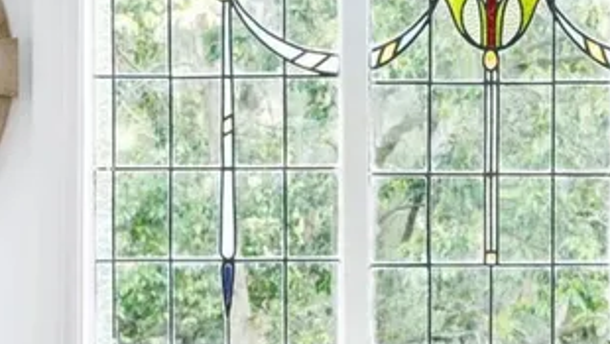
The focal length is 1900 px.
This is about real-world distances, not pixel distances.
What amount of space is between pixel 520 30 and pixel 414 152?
0.39 metres

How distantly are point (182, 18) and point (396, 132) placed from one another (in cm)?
60

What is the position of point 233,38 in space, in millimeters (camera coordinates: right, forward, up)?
(-176, 4677, 327)

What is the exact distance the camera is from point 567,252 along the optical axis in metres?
4.69

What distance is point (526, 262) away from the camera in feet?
15.4

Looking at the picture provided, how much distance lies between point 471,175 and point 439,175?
8 cm

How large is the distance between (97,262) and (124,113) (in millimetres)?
373

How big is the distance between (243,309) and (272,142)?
1.37 ft

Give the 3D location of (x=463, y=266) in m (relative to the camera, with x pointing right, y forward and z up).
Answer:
(0.39, 4.67, -0.23)

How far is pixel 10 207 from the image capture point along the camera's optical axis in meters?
4.47

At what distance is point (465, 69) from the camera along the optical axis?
4.69 m

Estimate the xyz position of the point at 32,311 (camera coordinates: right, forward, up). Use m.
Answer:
(-0.64, 4.45, -0.33)

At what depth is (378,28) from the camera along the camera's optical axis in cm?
469

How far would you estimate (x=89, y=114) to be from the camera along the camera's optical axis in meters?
4.62

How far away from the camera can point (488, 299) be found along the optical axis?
15.3 feet

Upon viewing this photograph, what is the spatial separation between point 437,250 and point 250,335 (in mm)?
502

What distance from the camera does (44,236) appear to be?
4427 millimetres

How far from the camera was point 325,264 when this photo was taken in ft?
15.3
